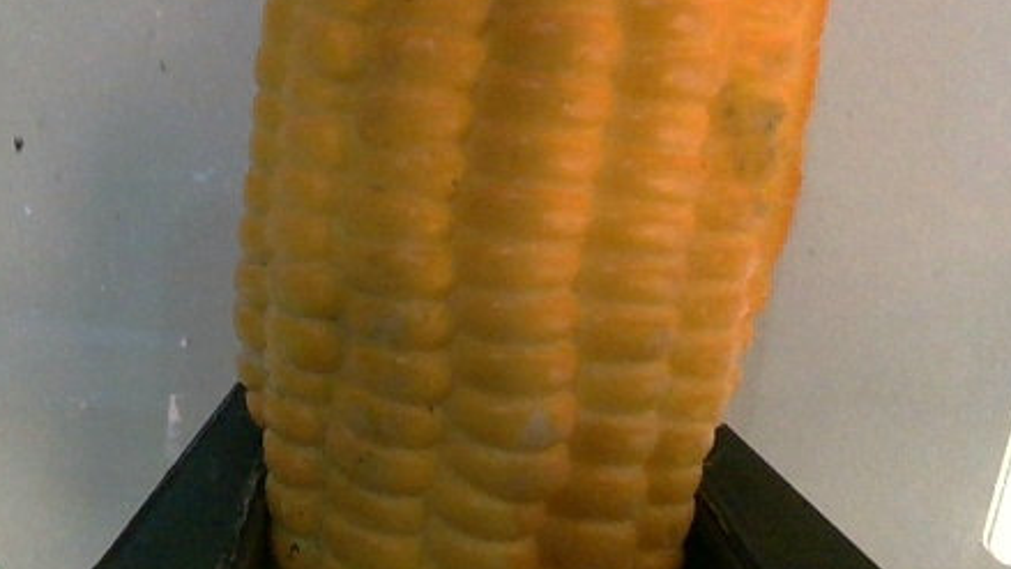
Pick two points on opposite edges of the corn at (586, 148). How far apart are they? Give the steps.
True size ≈ 4.1 cm
Edges: (255, 103), (798, 178)
Apparent size = √((798 − 255)² + (178 − 103)²) = 548 px
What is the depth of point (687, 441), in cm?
6.6
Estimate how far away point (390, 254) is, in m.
0.064
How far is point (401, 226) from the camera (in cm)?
6.3
